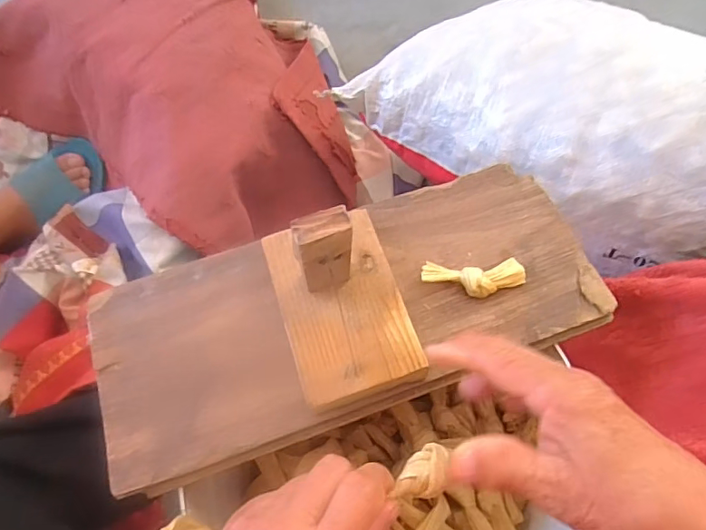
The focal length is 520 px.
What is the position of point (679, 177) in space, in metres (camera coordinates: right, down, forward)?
(0.325, -0.087, 0.521)

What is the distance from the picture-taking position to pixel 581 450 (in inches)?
9.43

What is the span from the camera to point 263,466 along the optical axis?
0.460 m

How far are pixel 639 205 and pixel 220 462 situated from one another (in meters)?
0.477

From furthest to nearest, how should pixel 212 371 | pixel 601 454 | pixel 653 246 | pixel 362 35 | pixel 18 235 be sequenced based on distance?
pixel 362 35, pixel 18 235, pixel 653 246, pixel 212 371, pixel 601 454

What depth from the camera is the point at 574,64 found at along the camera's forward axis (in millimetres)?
574

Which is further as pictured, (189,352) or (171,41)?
(171,41)

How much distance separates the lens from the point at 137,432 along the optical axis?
368mm

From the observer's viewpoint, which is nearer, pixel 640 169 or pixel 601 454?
pixel 601 454

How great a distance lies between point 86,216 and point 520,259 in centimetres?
55.8

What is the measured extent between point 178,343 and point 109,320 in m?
0.059

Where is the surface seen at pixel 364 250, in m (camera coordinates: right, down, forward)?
(0.009, -0.012, 0.410)

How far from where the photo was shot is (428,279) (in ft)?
1.325

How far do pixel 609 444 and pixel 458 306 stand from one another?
18.0 cm

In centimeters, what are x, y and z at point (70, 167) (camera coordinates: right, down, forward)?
(-40.0, -13.8, 73.9)

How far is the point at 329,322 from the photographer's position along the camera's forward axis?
15.05 inches

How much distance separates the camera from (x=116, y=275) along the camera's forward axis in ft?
2.038

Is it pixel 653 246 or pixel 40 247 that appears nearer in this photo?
pixel 653 246

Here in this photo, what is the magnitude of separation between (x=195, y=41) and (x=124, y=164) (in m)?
0.188

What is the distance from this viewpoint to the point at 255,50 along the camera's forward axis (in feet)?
2.432

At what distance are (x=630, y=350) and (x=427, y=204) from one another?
0.226 m

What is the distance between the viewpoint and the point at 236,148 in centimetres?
65.8

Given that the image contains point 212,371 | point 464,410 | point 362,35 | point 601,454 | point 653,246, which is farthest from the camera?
point 362,35
